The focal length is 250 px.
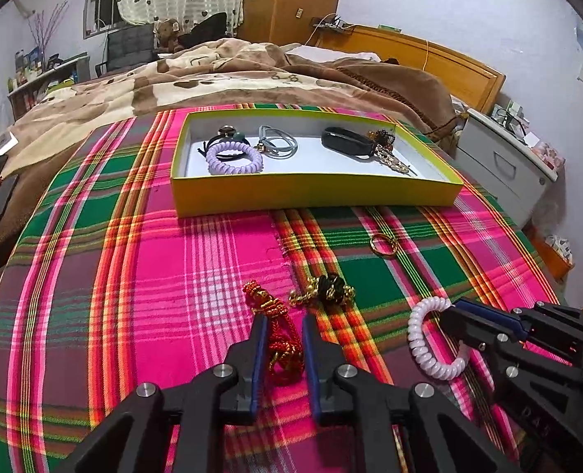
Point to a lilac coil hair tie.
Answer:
[235, 158]

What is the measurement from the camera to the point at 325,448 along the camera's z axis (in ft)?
0.277

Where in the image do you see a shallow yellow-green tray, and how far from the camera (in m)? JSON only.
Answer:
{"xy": [314, 193], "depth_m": 0.190}

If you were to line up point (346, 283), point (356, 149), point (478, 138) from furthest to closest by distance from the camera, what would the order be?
point (478, 138) > point (356, 149) > point (346, 283)

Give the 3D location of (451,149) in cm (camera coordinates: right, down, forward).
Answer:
(60.4, -34.1, 78.2)

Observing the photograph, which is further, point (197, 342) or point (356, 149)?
point (356, 149)

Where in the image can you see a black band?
[346, 142]

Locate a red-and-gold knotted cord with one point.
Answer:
(277, 331)

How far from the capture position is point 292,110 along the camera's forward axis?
0.284m

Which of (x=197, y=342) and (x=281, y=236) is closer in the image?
(x=197, y=342)

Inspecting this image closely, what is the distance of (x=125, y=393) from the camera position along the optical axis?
3.37 inches

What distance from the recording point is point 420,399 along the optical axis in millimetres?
58

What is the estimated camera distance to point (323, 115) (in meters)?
0.296

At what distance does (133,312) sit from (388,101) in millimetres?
912

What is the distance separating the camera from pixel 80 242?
0.468 feet

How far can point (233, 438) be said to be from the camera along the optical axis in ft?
0.275

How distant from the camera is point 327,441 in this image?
0.087 m

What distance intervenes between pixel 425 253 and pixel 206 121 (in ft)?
0.863

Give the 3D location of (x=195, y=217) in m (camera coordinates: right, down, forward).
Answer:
(-0.070, -0.015, 0.177)

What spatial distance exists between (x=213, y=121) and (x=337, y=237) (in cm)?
20.0

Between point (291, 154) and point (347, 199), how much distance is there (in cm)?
9.1
